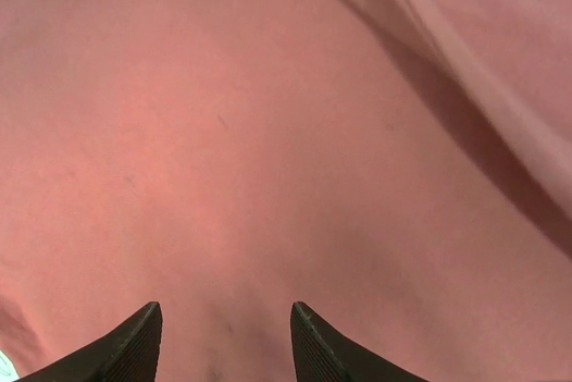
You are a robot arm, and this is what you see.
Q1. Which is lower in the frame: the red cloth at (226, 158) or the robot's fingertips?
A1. the robot's fingertips

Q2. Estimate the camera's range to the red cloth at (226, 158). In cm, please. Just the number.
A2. 21.0

